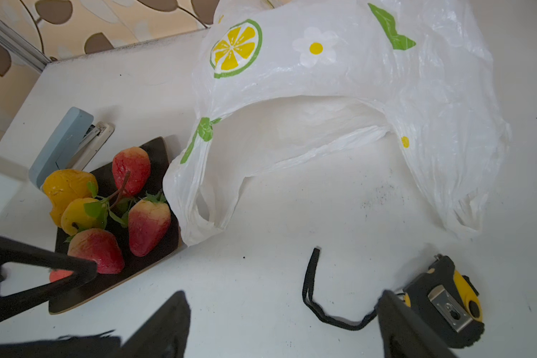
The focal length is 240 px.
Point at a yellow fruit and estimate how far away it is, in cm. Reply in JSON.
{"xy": [63, 186], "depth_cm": 36.1}
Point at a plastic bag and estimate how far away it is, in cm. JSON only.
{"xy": [336, 68], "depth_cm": 22.1}
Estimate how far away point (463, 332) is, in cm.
21.3
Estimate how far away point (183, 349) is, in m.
0.092
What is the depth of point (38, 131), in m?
0.540
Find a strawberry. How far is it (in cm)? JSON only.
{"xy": [149, 213], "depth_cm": 31.7}
